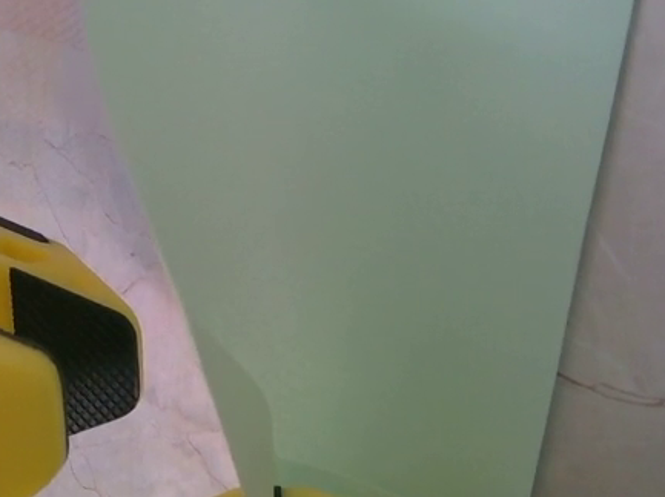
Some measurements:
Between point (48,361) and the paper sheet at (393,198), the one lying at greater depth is the paper sheet at (393,198).
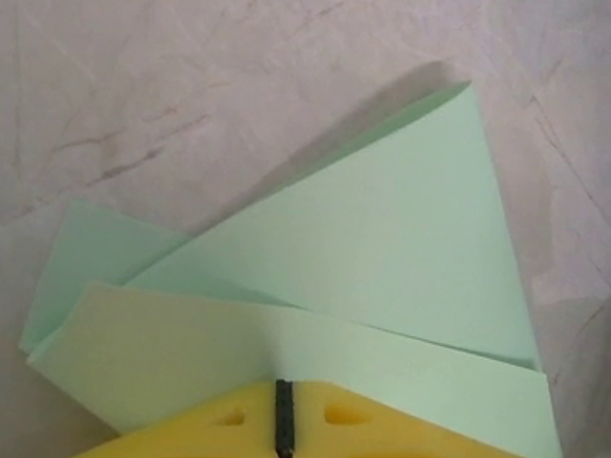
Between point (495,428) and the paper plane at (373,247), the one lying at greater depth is point (495,428).
